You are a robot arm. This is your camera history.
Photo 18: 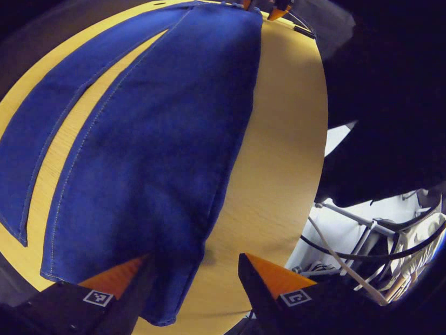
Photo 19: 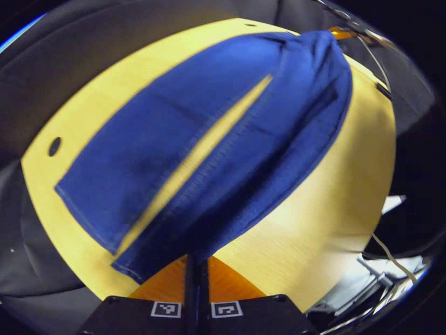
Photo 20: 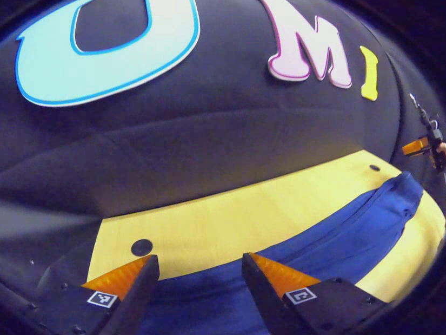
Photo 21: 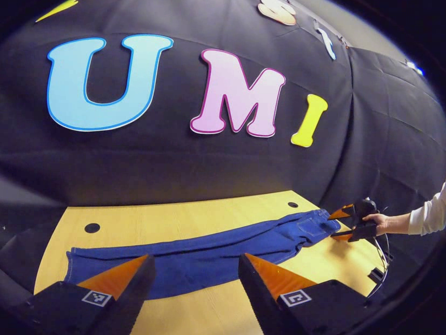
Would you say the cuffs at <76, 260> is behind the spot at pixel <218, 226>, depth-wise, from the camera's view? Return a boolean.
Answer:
false
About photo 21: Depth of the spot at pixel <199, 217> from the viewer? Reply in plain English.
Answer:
That's 58.9 centimetres.
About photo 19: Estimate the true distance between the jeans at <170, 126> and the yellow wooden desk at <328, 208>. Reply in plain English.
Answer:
It comes to 28.7 centimetres.
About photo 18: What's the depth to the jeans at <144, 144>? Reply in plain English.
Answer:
That's 16.3 centimetres.
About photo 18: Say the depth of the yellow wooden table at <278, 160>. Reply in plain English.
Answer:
19.5 centimetres.
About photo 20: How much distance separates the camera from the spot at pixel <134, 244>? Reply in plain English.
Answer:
30.7 centimetres or so.
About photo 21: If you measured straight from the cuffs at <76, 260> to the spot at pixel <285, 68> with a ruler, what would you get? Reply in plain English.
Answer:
It's about 95.0 centimetres.
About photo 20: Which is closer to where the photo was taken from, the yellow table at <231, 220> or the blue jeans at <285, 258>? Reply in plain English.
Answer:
The blue jeans sits closer.
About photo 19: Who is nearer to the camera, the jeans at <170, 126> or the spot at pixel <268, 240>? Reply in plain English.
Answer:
Should be the spot at pixel <268, 240>.
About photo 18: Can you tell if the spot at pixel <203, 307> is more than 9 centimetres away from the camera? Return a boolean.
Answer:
true
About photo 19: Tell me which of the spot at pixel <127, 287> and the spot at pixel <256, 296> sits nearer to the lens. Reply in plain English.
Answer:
The spot at pixel <256, 296> is closer to the camera.
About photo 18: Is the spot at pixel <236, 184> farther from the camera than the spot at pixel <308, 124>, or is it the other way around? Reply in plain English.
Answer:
The spot at pixel <308, 124> is the farther one.
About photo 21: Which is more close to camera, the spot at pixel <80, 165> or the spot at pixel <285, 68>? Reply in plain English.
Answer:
The spot at pixel <80, 165>, I think.
